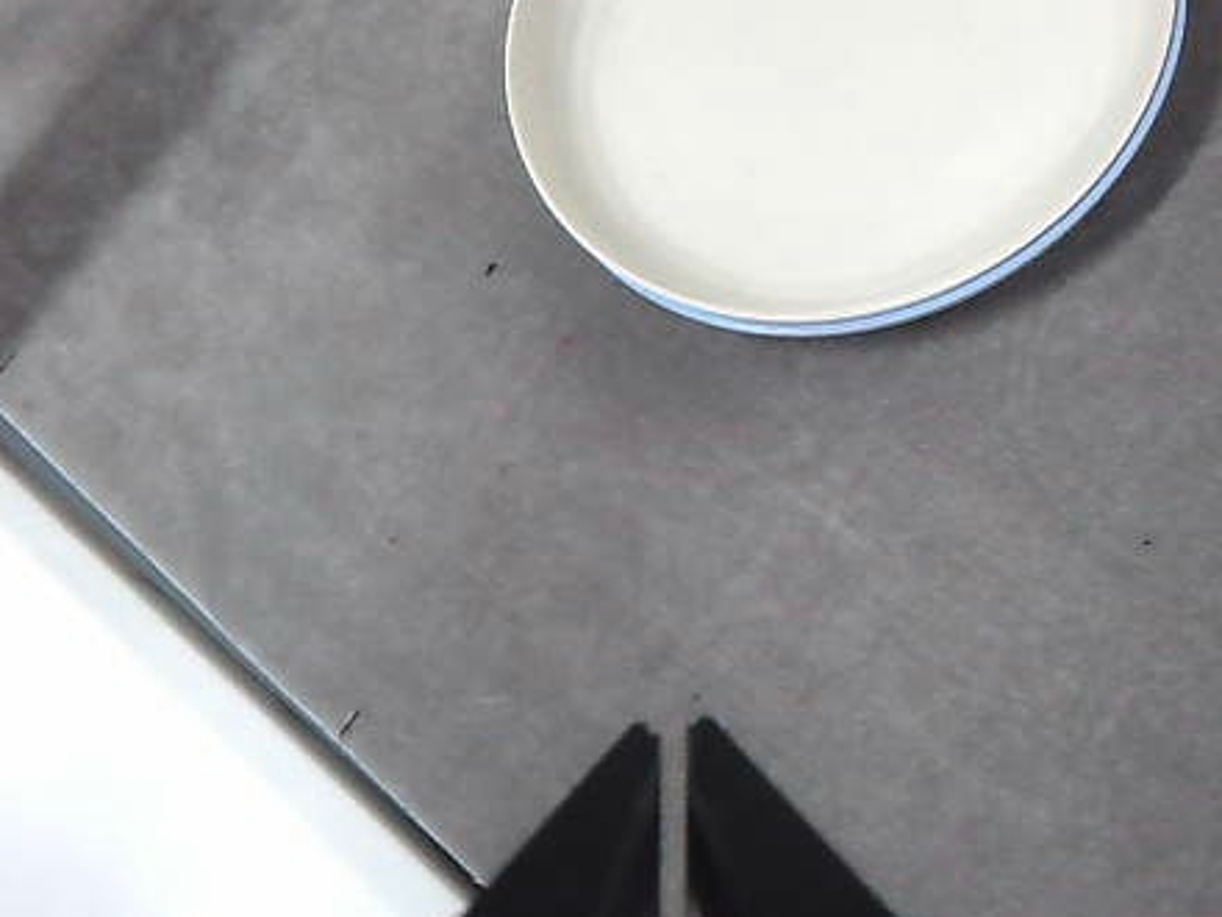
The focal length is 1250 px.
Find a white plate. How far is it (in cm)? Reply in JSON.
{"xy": [845, 48], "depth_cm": 40.6}
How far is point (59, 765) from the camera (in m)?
0.419
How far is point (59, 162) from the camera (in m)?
0.516
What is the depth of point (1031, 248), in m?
0.355
